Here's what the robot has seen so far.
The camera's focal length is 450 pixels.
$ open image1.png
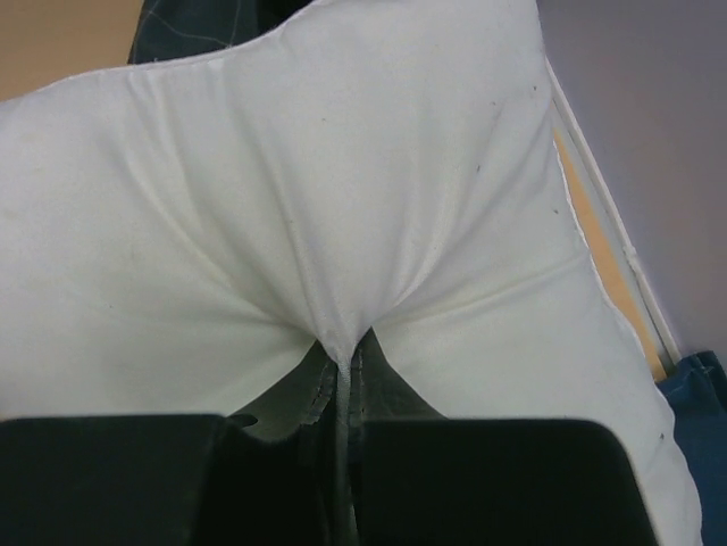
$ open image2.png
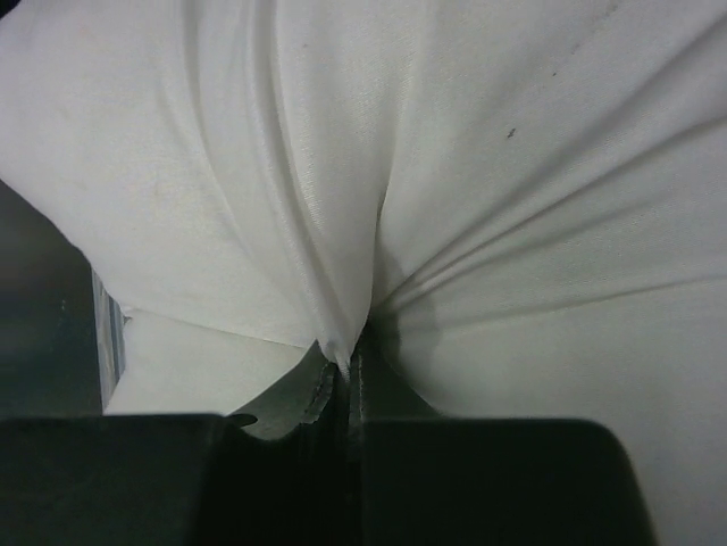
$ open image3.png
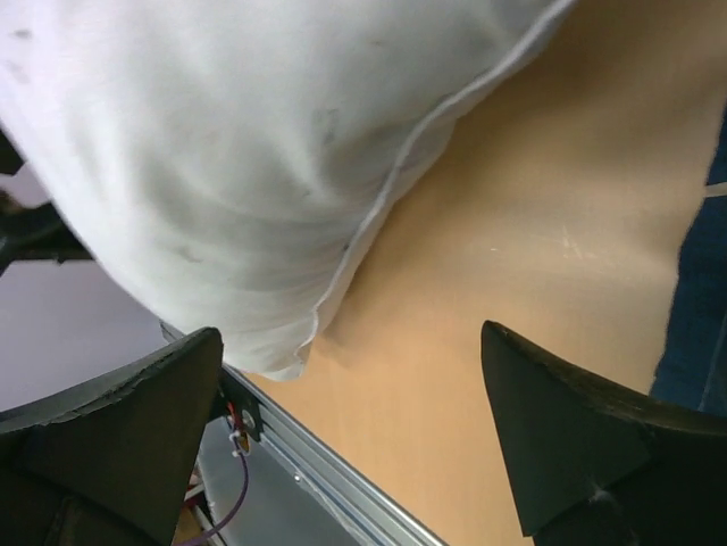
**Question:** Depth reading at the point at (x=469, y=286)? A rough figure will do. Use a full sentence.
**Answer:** From the look of it, the point at (x=469, y=286) is 24 cm from the camera.

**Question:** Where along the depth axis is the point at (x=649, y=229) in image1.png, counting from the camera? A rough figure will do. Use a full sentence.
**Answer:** The distance from the camera to the point at (x=649, y=229) in image1.png comes out to 52 cm.

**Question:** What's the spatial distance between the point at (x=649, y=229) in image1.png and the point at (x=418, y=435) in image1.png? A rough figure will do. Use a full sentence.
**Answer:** The point at (x=649, y=229) in image1.png and the point at (x=418, y=435) in image1.png sit about 59 cm from each other.

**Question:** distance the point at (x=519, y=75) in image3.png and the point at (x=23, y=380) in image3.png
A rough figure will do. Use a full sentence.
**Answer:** A string stretched from the point at (x=519, y=75) in image3.png to the point at (x=23, y=380) in image3.png would measure 86 cm.

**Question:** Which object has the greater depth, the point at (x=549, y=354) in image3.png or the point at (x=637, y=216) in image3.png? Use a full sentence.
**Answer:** Out of the point at (x=549, y=354) in image3.png and the point at (x=637, y=216) in image3.png, the one further from the camera is the point at (x=637, y=216) in image3.png.

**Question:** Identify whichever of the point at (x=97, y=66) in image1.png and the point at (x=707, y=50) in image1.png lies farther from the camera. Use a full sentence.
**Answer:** For the point at (x=97, y=66) in image1.png versus the point at (x=707, y=50) in image1.png, the deeper object is the point at (x=97, y=66) in image1.png.

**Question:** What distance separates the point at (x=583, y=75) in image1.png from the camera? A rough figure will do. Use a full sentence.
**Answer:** The range from the camera to the point at (x=583, y=75) in image1.png is 53 cm.

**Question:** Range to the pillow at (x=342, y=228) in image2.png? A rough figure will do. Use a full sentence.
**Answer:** Looking through the camera, the pillow at (x=342, y=228) in image2.png is about 14 cm away.

